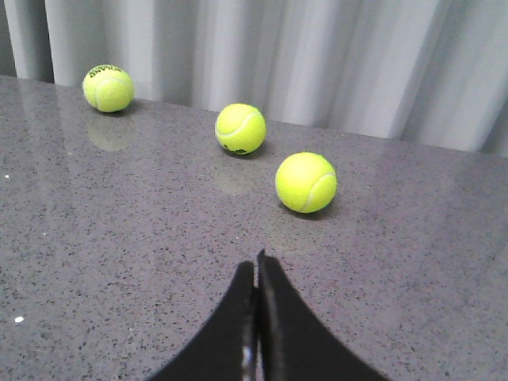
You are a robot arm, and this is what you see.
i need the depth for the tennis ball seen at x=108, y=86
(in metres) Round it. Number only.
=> 0.54
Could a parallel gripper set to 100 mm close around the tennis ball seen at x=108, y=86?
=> yes
